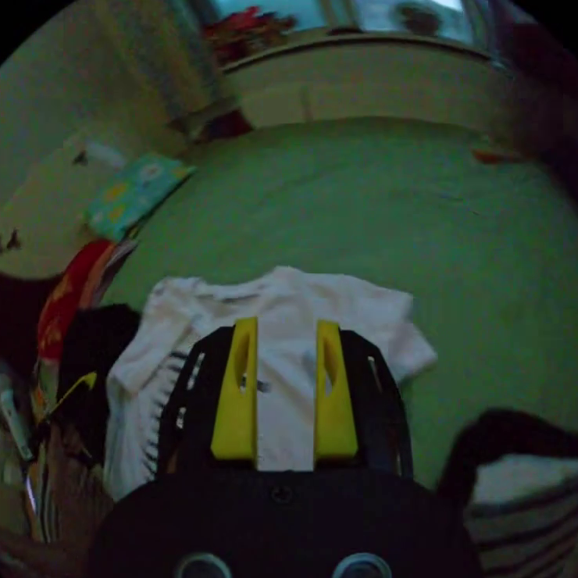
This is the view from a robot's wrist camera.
Determine whether pixel 360,159 is positioned at a distance of less than 30 cm from the camera.
No.
How do pixel 373,320 and pixel 201,226 compare, which is closer to the camera?
pixel 373,320
distance pixel 105,426 and pixel 469,251
Measure in centimetres. Digits only.
97.1
Can you tell how far pixel 190,269 is from the camera? Measure in centimetres. Digits only.
58.6
What's the distance from my viewpoint to pixel 298,315? Measure in centimetres. Digits only.
39.2
